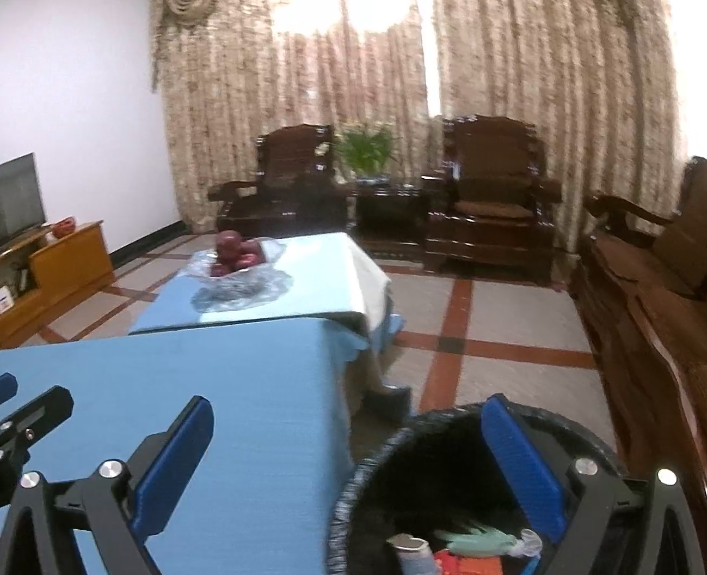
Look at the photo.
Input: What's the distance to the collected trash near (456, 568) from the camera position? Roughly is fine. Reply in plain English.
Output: The picture puts the collected trash near (456, 568) at a depth of 0.3 meters.
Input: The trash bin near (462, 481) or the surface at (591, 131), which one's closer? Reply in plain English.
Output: Checking the surface at (591, 131) against the trash bin near (462, 481), the one with less depth is the trash bin near (462, 481).
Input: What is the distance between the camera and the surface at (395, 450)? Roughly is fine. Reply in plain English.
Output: By my estimate, the surface at (395, 450) is 0.3 meters from the camera.
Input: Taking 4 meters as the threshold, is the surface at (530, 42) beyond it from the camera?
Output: no
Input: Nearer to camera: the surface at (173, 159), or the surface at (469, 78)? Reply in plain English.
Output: Comparing the surface at (173, 159) and the surface at (469, 78), the smaller distance from the camera belongs to the surface at (469, 78).
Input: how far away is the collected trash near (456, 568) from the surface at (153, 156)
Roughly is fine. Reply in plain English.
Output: Measured point to point, the surface at (153, 156) and the collected trash near (456, 568) are 4.3 meters apart.
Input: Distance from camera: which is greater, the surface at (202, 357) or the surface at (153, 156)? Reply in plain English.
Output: Of the surface at (202, 357) and the surface at (153, 156), the one with the larger depth is the surface at (153, 156).
